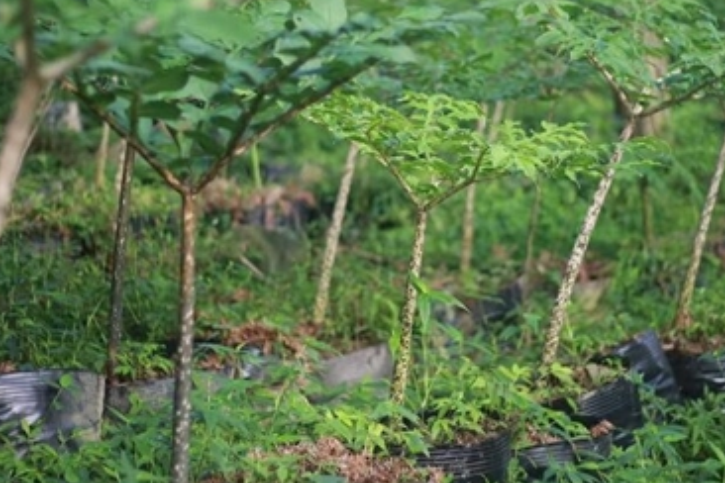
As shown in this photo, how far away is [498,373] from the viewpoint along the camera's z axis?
447cm

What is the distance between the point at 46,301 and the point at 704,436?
9.17 ft

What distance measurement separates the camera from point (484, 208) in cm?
932

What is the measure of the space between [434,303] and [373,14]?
14.5ft

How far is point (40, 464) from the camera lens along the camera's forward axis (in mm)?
3707

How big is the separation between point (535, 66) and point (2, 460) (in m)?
4.08

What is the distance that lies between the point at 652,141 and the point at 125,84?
88.0 inches

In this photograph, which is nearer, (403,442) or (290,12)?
(290,12)

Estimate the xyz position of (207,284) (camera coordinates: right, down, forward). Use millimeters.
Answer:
(-806, 220, 6390)

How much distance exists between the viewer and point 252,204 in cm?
828

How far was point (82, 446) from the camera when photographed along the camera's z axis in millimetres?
3795

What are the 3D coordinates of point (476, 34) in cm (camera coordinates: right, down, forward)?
(54, -98, 569)

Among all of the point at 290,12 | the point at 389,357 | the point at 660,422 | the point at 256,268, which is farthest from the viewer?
the point at 256,268

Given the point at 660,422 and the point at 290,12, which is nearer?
the point at 290,12

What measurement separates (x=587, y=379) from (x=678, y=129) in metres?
6.20

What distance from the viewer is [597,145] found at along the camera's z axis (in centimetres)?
433

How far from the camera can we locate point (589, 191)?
9.31m

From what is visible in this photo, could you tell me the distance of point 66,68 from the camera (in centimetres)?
219

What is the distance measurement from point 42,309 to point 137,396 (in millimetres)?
1250

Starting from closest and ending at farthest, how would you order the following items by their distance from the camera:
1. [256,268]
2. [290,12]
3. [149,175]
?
1. [290,12]
2. [256,268]
3. [149,175]

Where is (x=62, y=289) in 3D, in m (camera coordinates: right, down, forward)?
(-1.31, 0.21, 5.43)

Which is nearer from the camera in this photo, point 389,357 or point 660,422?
point 660,422

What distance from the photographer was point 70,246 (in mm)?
6363
